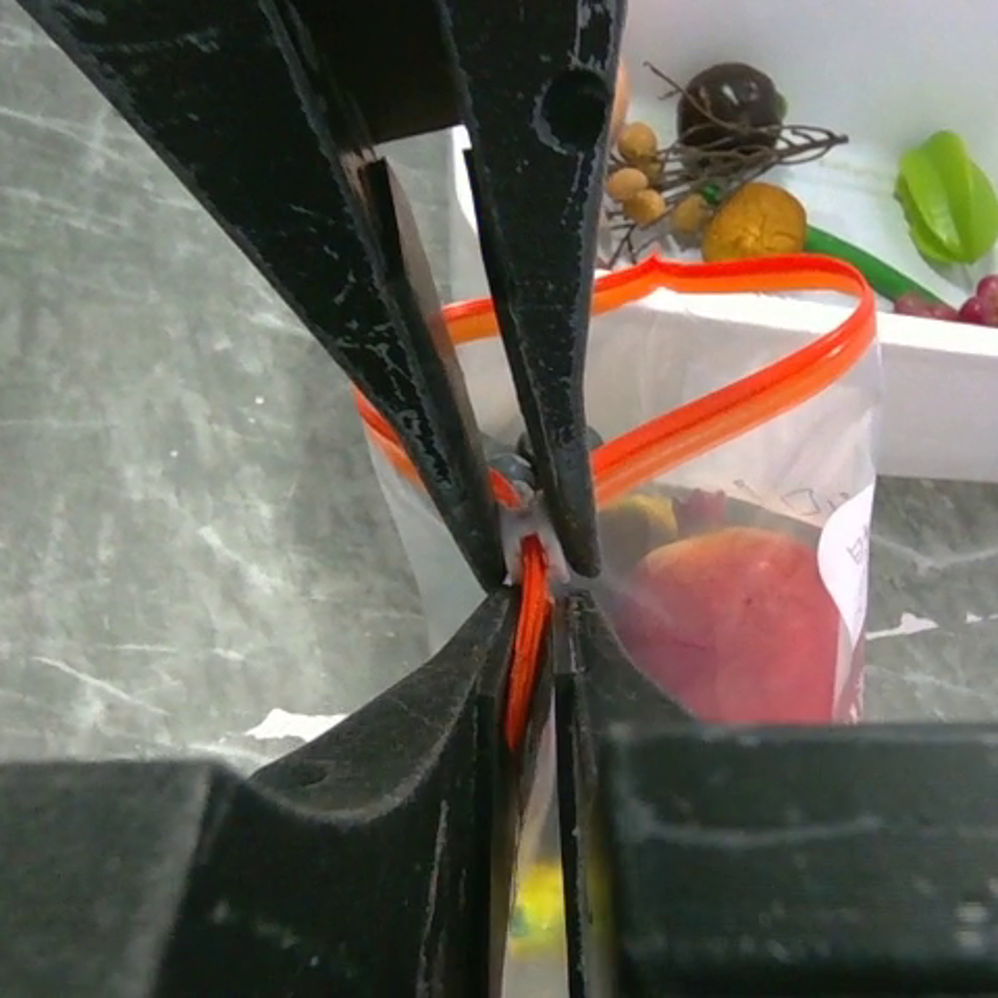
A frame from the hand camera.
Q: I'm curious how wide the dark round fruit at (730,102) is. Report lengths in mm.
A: 62 mm
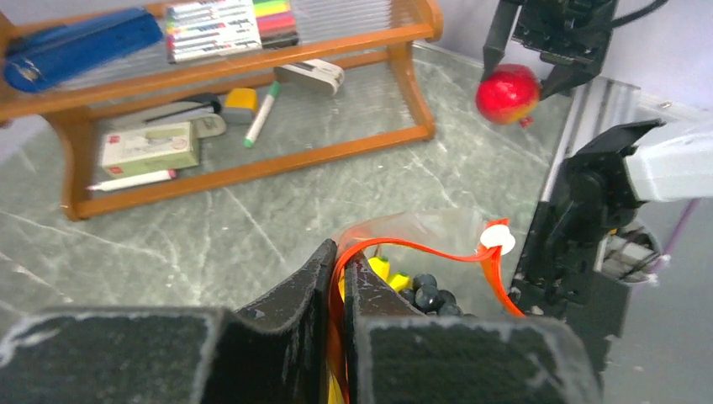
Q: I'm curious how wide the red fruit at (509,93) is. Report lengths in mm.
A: 71 mm
